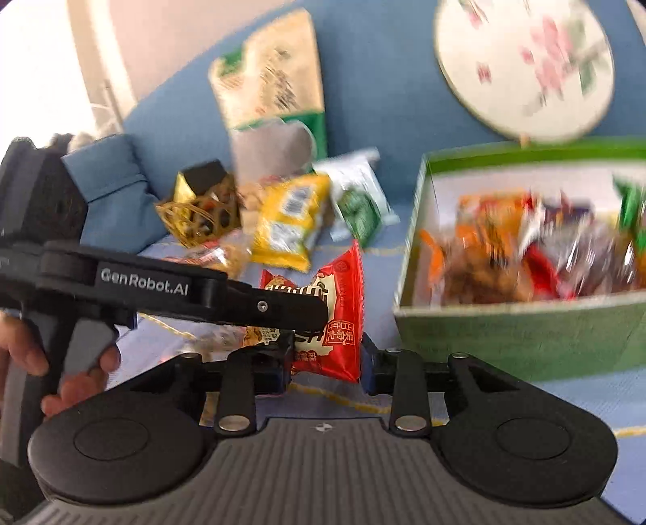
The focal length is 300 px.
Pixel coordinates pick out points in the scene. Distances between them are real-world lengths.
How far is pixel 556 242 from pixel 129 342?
0.395m

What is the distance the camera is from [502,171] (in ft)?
0.833

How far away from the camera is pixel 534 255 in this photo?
15.3 centimetres

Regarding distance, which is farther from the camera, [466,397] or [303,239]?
[303,239]

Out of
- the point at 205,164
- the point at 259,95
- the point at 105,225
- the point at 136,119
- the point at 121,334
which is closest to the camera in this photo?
the point at 121,334

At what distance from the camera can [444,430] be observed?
2.05 inches

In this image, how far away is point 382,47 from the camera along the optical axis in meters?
0.290

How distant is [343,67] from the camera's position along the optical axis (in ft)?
1.059

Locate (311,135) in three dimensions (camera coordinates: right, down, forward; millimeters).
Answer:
(-19, -154, 341)

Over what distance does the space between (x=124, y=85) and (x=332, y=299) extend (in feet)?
3.019

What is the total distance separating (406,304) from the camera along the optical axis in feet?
0.486

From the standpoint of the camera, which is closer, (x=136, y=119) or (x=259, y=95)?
(x=259, y=95)

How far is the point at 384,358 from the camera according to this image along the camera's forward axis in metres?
0.097

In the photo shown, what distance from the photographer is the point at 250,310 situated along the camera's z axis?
11.6cm

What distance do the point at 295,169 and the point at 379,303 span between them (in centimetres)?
20.7

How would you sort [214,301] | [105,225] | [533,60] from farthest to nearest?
[105,225]
[533,60]
[214,301]

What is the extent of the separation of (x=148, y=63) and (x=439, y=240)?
808 millimetres

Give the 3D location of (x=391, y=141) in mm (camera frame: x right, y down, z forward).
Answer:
(78, -147, 335)

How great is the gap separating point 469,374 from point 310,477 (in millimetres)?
55

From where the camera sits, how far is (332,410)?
166 mm

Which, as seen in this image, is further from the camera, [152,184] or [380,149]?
[152,184]

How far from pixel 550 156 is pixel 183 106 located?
0.596 metres

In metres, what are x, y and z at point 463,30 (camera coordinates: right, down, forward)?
(0.142, -0.242, 0.218)
